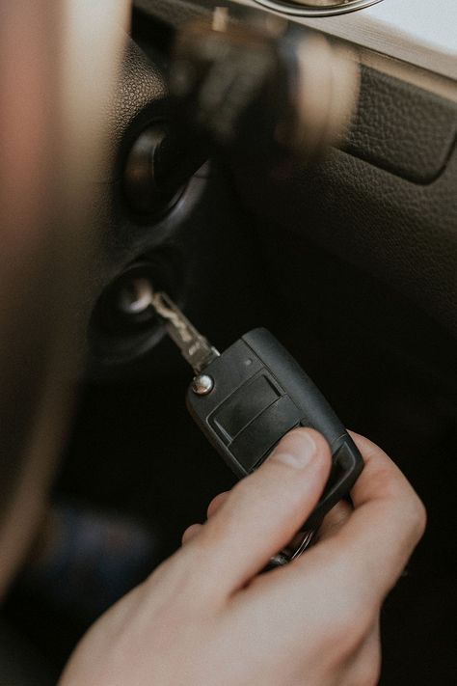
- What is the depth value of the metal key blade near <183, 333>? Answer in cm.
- Relative to the camera, the metal key blade near <183, 333> sits at a depth of 46.1 centimetres.
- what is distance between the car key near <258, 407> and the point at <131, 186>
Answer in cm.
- The vector from the car key near <258, 407> to the point at <131, 186> has a length of 9.4 centimetres.
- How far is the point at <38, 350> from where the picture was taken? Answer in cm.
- The image puts the point at <38, 350> at a depth of 36.8 centimetres.
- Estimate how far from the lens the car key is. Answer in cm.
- From the viewpoint of this photo, the car key is 40.7 centimetres away.
